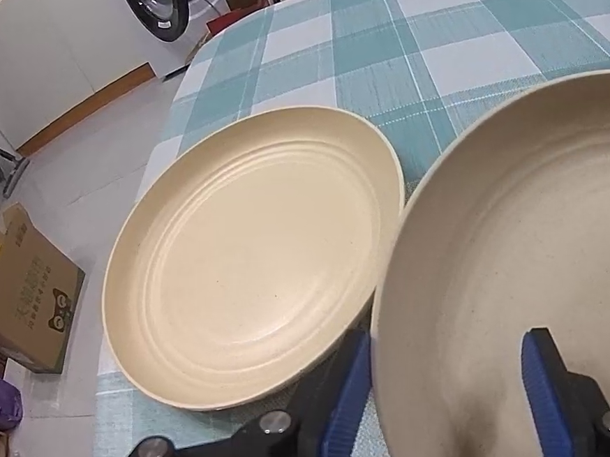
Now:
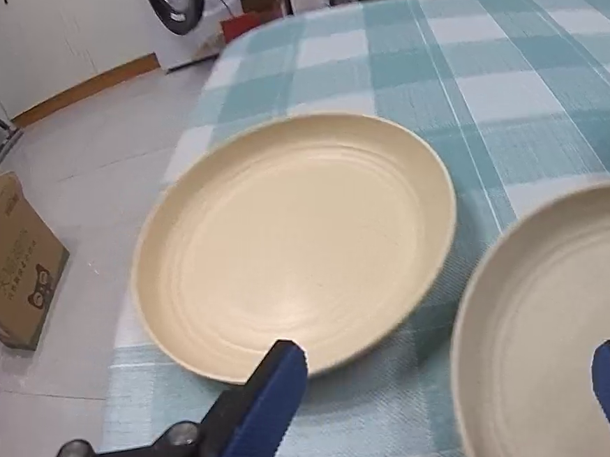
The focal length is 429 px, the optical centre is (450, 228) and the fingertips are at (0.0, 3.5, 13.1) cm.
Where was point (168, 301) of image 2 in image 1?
[138, 325]
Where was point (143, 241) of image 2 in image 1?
[110, 267]
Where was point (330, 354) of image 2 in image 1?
[287, 368]
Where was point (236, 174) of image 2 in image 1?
[198, 185]
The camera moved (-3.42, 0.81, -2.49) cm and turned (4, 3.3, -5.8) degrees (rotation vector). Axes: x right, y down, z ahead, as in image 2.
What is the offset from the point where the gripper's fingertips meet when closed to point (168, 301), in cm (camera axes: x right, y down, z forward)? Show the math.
In image 1: (138, 325)
Lens distortion: too large to triangulate
Depth by eye ≈ 20.7 cm
Right of the camera ≈ -16.4 cm
Down from the camera ≈ 4.2 cm
From the fingertips = (right, down, depth) − fingertips = (-16.4, 4.2, 20.7) − (0.0, 3.5, 13.1) = (-16.4, 0.7, 7.6) cm
Would the fingertips close on that exact spot? no
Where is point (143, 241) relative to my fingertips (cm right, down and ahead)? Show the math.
In image 1: (110, 267)
Lens distortion: too large to triangulate
Depth by eye ≈ 21.7 cm
Right of the camera ≈ -19.2 cm
Down from the camera ≈ 0.8 cm
From the fingertips = (right, down, depth) − fingertips = (-19.2, 0.8, 21.7) − (0.0, 3.5, 13.1) = (-19.2, -2.7, 8.6) cm
Would the fingertips close on that exact spot? no
